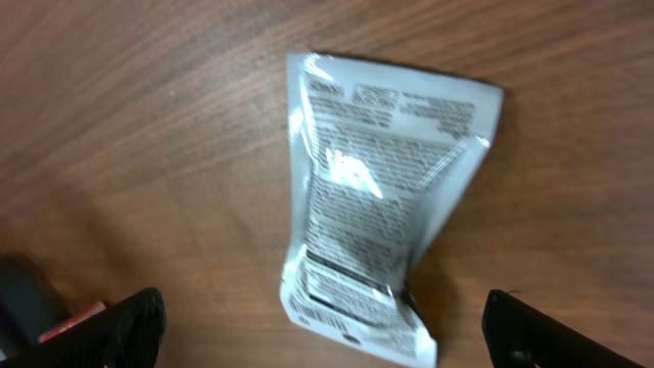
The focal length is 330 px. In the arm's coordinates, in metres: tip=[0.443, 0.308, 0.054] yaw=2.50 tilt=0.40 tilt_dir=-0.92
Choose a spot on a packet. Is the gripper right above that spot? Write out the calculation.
Packet: at (378, 194)
Spot straight below the gripper: (363, 239)
Gap right in the picture ≈ 0.004 m
Gap up in the picture ≈ 0.019 m
Picture right, in the arm's axes = (cos(yaw), sin(yaw)) = (cos(2.50), sin(2.50)) = (-0.801, 0.598)
Picture up, in the arm's axes = (-sin(yaw), cos(yaw)) = (-0.598, -0.801)
Move = gap right × picture right + gap up × picture up = 0.004 × (-0.801, 0.598) + 0.019 × (-0.598, -0.801) = (-0.015, -0.013) m
Goal = tip + move = (0.443, 0.308) + (-0.015, -0.013) = (0.428, 0.295) m
Length of the move = √((-0.015)² + (-0.013)²) = 0.01985 m
Lined up (within 0.02 m)? 0.01985 < 0.02, so yes
